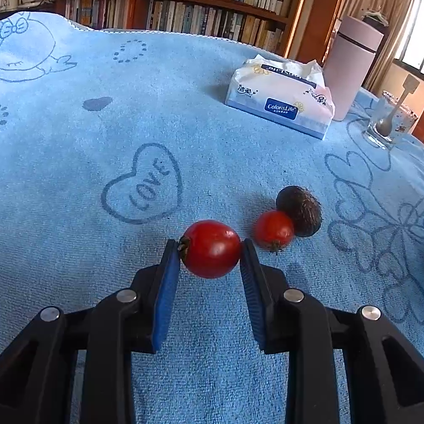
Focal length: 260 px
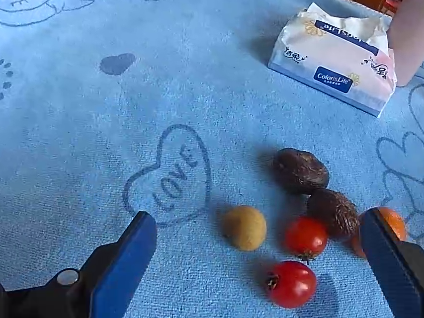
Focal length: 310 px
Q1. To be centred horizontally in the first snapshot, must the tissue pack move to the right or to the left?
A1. left

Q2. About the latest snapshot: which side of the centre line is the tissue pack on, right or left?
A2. right

